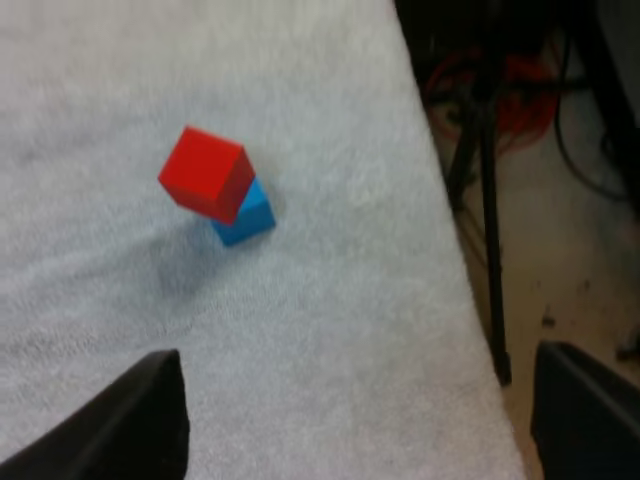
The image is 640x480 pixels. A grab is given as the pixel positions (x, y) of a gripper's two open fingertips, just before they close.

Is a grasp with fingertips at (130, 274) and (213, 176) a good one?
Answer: No

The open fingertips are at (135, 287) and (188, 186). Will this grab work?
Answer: No

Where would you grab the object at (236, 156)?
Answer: [[184, 240], [254, 142]]

